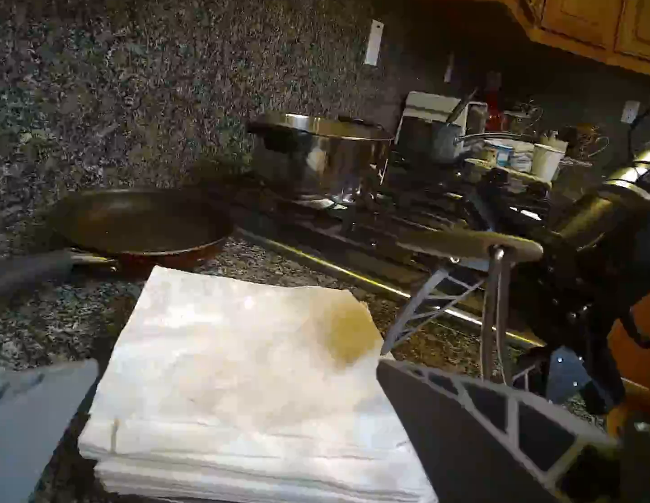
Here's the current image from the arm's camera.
Operator: distance from camera to pixel x=335, y=27?
Robot: 97.7 cm
Operator: Where along the depth axis is pixel x=539, y=474, counting from the camera?
Robot: 6.7 cm
Operator: What's the depth of pixel x=71, y=70 in this frame?
Robot: 46.9 cm
